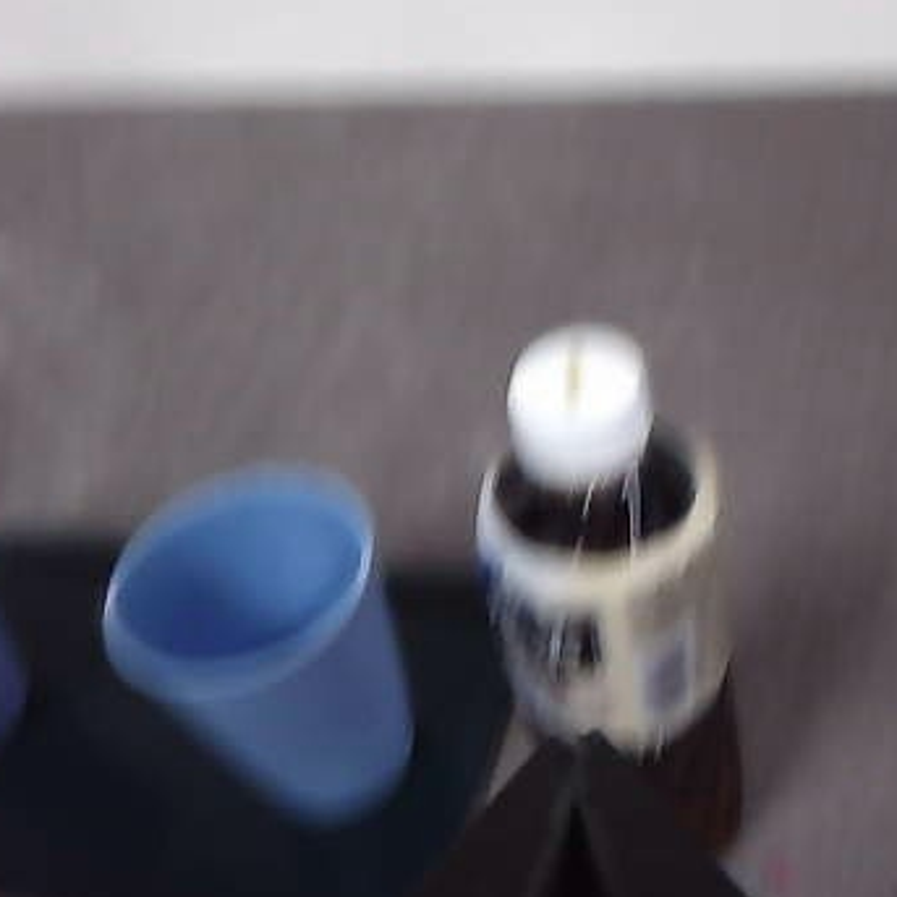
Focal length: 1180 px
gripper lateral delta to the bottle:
right by 6 millimetres
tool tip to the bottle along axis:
161 millimetres
